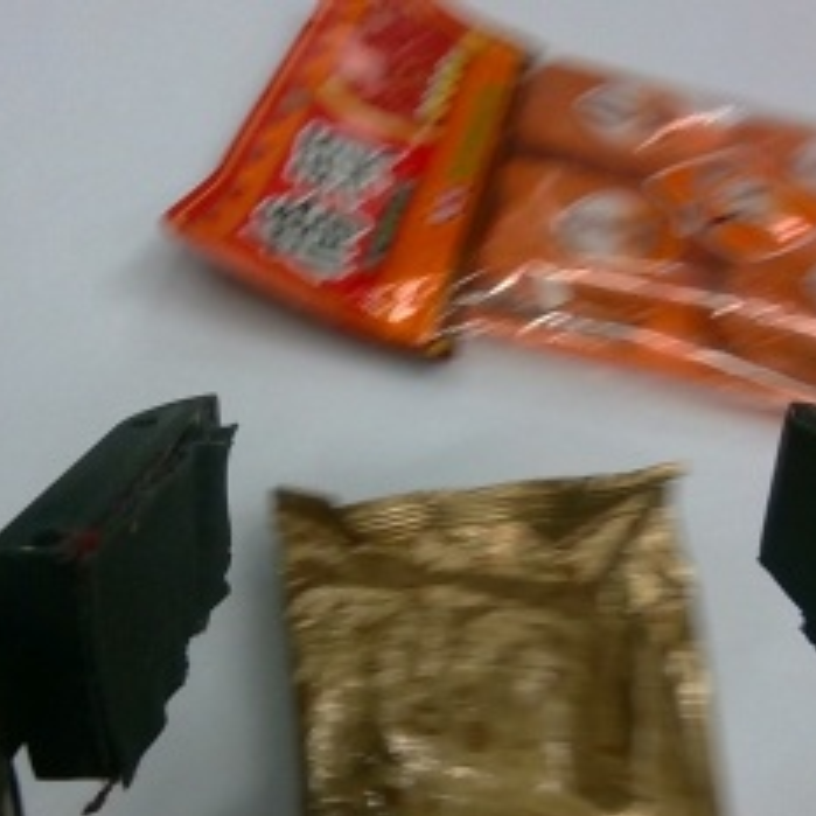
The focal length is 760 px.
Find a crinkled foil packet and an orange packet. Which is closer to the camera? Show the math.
Crinkled foil packet: at (502, 684), depth: about 14.5 cm
Orange packet: at (330, 208), depth: about 23.9 cm
Comparison: 14.5 < 23.9
Closer: crinkled foil packet
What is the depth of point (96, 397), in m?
0.20
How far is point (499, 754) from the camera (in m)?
0.14
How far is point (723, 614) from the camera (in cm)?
18.8
